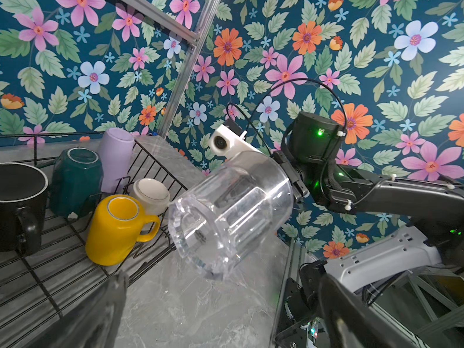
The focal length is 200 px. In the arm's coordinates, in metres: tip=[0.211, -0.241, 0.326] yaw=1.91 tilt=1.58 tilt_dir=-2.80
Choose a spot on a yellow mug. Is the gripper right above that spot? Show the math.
Yellow mug: pixel (117, 230)
Spot straight below the gripper: below the picture
Error right in the picture ≈ -0.088 m
Error up in the picture ≈ 0.185 m
Picture right, in the arm's axes = (cos(yaw), sin(yaw)) = (cos(1.91), sin(1.91)) = (-0.333, 0.943)
Picture up, in the arm's axes = (-sin(yaw), cos(yaw)) = (-0.943, -0.333)
Move = error right * picture right + error up * picture up = -0.088 * (-0.333, 0.943) + 0.185 * (-0.943, -0.333) = (-0.145, -0.145) m
Target = tip + move = (0.211, -0.241) + (-0.145, -0.145) = (0.066, -0.386) m
Length of the move = sqrt((-0.145)^2 + (-0.145)^2) = 0.205 m
Lined up (within 0.02 m)? 0.205 >= 0.02, so no
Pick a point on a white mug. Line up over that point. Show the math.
White mug: pixel (151, 193)
Spot straight below the gripper: below the picture
Error right in the picture ≈ -0.072 m
Error up in the picture ≈ 0.302 m
Picture right, in the arm's axes = (cos(yaw), sin(yaw)) = (cos(1.91), sin(1.91)) = (-0.333, 0.943)
Picture up, in the arm's axes = (-sin(yaw), cos(yaw)) = (-0.943, -0.333)
Move = error right * picture right + error up * picture up = -0.072 * (-0.333, 0.943) + 0.302 * (-0.943, -0.333) = (-0.261, -0.168) m
Target = tip + move = (0.211, -0.241) + (-0.261, -0.168) = (-0.050, -0.409) m
Length of the move = sqrt((-0.261)^2 + (-0.168)^2) = 0.310 m
Lined up before moving (within 0.02 m)? 0.310 >= 0.02, so no
